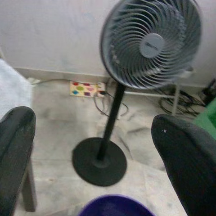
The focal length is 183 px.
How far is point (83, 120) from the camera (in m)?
1.17
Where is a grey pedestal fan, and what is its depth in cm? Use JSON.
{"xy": [149, 43], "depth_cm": 46.3}
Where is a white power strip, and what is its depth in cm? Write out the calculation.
Pixel: (87, 89)
Edge pixels: (70, 88), (104, 90)
Size in the image = √((104 - 70)² + (90 - 88)²) = 34 px
Real size ≈ 27.1 cm
Depth = focal length × real size / size in the image = 183 × 27.1 / 34 = 145.9 cm
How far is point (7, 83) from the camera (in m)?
0.24
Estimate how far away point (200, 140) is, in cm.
6.9
